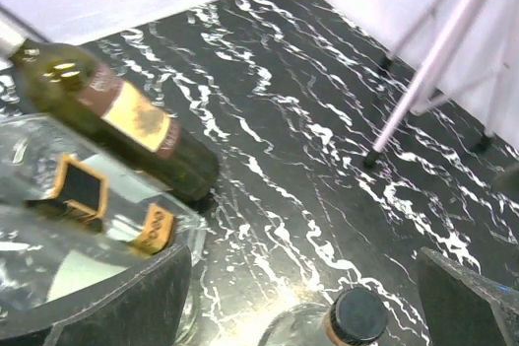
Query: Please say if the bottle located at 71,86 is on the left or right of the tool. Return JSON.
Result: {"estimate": "left"}
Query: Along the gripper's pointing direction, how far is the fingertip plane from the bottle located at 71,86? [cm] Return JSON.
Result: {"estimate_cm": 22.1}
